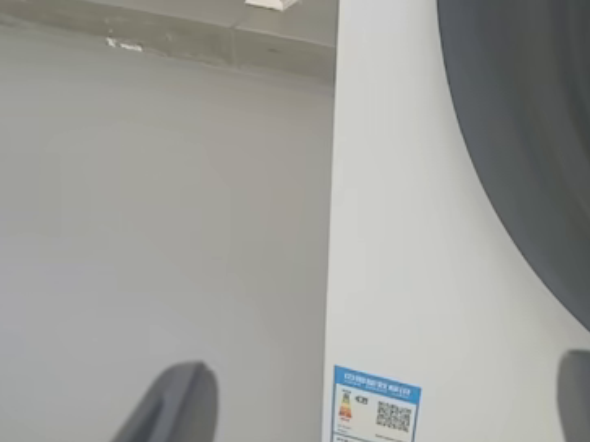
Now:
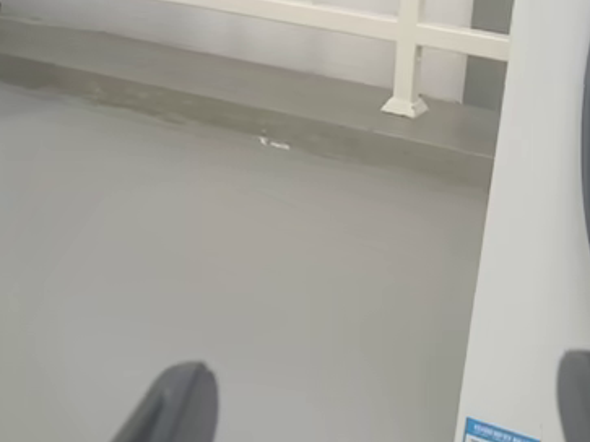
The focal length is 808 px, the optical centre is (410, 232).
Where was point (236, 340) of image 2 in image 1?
[79, 276]
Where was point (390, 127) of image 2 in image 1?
[257, 22]
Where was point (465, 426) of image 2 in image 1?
[334, 375]
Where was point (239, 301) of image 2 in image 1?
[83, 231]
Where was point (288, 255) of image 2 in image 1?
[140, 174]
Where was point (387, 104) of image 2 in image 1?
out of view
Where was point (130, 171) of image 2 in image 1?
out of view
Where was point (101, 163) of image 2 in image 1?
out of view
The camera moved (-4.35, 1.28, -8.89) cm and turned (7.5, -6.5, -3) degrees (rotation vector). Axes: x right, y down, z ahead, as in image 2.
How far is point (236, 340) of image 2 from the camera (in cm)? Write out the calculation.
In image 1: (79, 276)
Lens distortion: small
With the camera's turn undone = (79, 276) rotated by (-7.5, 6.5, 3) degrees = (173, 365)
Shift in x = 173 - 236 = -63 px
Pixels from centre = 173 - 410 = -237 px
Depth = (focal length × move right - pixels from centre × move ahead) / shift = (808 × (-4.35) - (-237) × (-8.89)) / (-63) = (-3514.8 - 2106.93) / (-63) = -5621.73 / (-63) = 89.2 cm
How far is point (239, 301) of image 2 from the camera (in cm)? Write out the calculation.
In image 1: (83, 231)
Lens distortion: small
With the camera's turn undone = (83, 231) rotated by (-7.5, 6.5, 3) degrees = (181, 321)
Shift in x = 181 - 239 = -58 px
Pixels from centre = 181 - 410 = -229 px
Depth = (focal length × move right - pixels from centre × move ahead) / shift = (808 × (-4.35) - (-229) × (-8.89)) / (-58) = (-3514.8 - 2035.81) / (-58) = -5550.61 / (-58) = 95.7 cm
